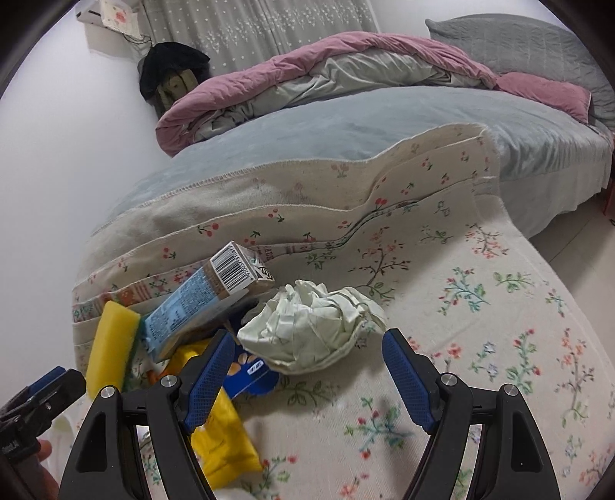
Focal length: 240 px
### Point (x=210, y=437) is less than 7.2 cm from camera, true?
nope

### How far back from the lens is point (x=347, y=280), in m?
about 0.212 m

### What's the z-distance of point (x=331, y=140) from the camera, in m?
about 0.234 m

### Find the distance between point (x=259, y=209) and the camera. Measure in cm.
about 17.4 cm

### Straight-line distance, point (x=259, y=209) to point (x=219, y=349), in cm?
about 11.3 cm

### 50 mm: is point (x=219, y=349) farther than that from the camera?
yep

